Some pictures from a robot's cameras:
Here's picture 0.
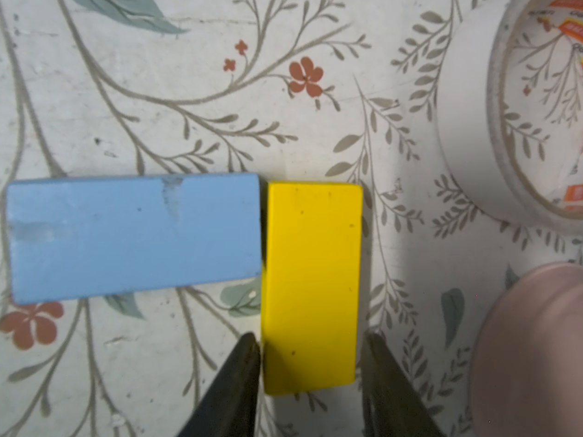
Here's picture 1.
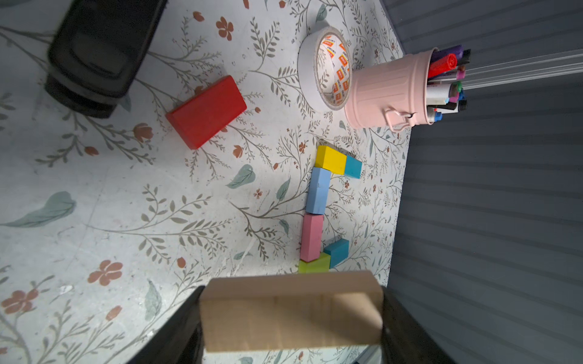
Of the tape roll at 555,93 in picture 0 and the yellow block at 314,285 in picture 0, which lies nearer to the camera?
yellow block
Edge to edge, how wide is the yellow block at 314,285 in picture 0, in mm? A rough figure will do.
31
